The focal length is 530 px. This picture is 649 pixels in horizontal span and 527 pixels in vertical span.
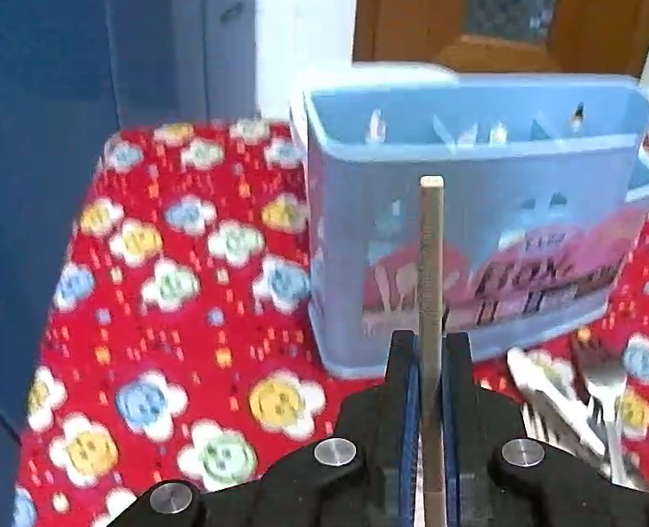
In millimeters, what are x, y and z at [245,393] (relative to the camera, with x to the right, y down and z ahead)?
(-45, 70, 282)

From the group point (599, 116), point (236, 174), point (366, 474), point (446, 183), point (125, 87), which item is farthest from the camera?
point (125, 87)

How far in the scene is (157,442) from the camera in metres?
0.26

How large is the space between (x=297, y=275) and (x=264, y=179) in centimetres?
11.5

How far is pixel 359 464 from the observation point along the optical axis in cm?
8.3

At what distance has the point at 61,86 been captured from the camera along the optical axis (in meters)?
0.64

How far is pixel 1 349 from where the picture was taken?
59.2 centimetres

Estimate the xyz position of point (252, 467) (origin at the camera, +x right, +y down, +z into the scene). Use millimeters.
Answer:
(-38, 100, 249)

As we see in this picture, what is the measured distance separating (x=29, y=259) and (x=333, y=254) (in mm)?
575

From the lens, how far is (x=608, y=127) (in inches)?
10.99

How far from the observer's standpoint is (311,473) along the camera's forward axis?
0.264 ft

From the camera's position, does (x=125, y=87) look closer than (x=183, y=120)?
Yes

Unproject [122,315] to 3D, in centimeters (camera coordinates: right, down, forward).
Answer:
(-12.8, 3.4, 31.9)

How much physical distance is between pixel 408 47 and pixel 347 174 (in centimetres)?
135.7

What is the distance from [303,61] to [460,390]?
1.56m

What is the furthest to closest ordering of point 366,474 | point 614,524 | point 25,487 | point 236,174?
point 236,174 > point 25,487 > point 366,474 > point 614,524

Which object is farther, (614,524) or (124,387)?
(124,387)

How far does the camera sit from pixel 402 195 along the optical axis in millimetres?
209

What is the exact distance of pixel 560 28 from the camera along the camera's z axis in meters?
1.28

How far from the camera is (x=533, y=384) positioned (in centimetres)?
26.7

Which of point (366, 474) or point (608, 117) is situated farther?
point (608, 117)

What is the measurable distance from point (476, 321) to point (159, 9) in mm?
864

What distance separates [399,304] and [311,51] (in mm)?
1409
